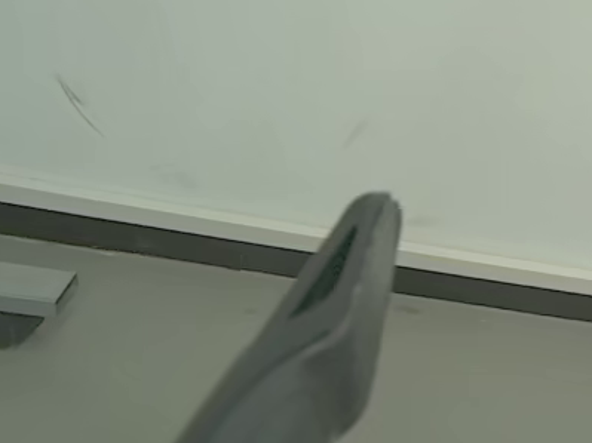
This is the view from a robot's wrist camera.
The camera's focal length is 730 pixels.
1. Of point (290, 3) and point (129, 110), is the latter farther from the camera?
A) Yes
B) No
A
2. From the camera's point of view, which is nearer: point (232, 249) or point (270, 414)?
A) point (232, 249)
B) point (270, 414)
B
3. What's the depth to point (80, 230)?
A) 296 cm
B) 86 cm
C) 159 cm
B
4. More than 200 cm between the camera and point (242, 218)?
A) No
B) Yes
A
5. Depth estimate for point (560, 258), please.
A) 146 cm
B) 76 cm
B
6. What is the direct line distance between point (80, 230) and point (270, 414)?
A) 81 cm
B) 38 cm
A
